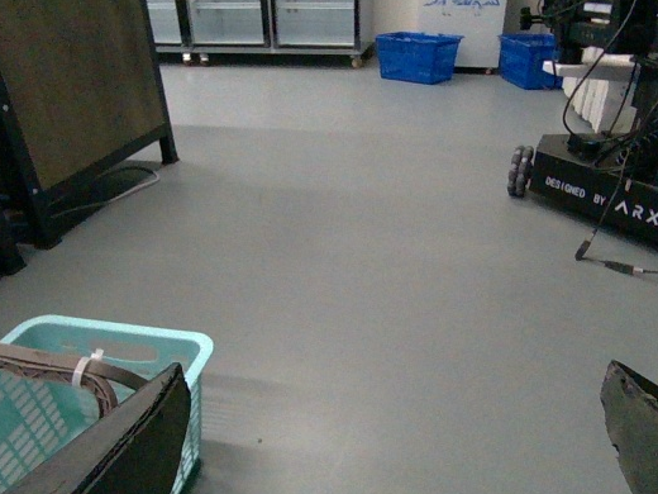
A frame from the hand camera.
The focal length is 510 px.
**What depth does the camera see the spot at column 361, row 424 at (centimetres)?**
About 77.4 cm from the camera.

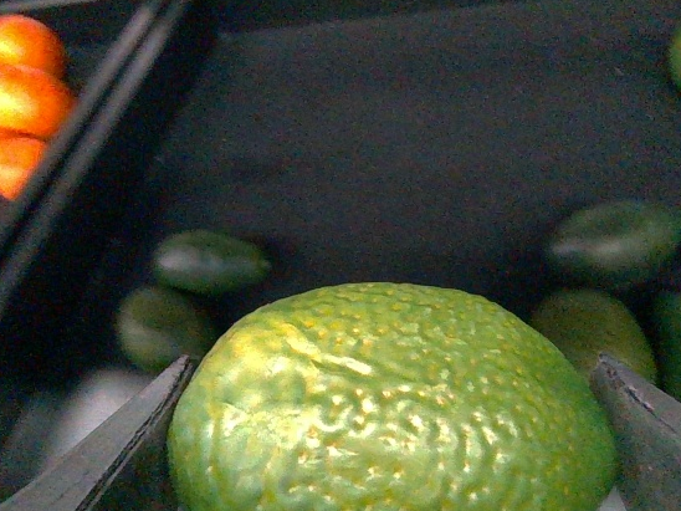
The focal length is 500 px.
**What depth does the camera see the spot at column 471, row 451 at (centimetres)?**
About 7.0 cm from the camera.

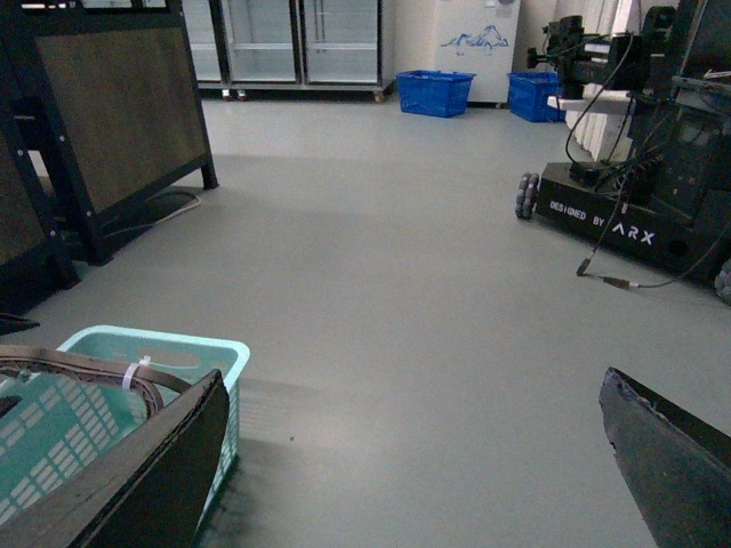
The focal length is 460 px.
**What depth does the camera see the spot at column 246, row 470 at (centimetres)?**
About 70.7 cm from the camera.

